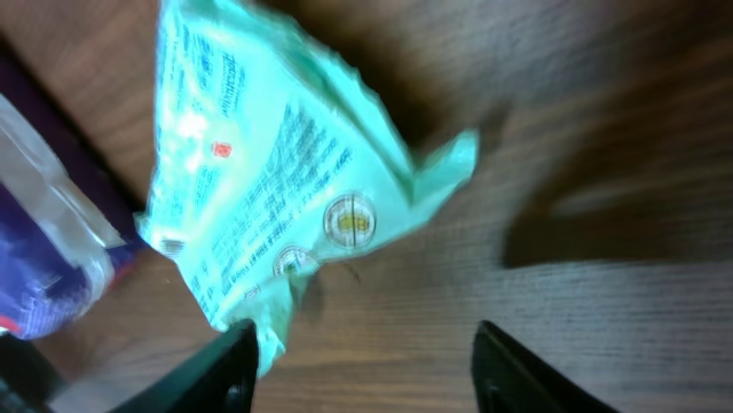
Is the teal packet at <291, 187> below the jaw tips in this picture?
no
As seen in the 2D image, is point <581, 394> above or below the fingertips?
below
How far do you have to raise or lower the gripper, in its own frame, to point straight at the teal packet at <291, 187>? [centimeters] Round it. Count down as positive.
-4
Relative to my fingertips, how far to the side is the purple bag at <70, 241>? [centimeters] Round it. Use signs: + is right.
-12
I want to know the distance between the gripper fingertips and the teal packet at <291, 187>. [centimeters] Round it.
4
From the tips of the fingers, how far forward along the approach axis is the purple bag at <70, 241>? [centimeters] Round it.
6
